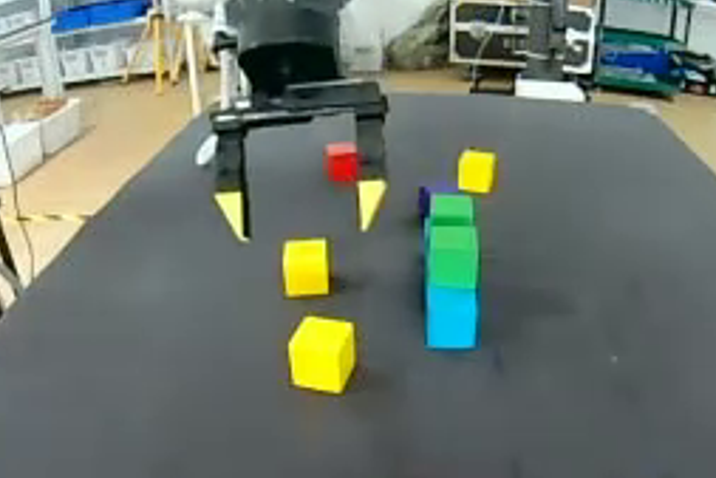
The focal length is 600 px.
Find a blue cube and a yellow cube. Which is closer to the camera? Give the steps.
Blue cube: at (448, 306), depth ≈ 37.1 cm
Yellow cube: at (324, 349), depth ≈ 33.2 cm
Comparison: 33.2 < 37.1
Closer to the camera: yellow cube
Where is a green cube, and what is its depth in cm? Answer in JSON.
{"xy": [454, 239], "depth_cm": 37.7}
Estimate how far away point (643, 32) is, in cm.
392.8
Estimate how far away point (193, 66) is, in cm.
235.7
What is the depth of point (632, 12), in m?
3.900
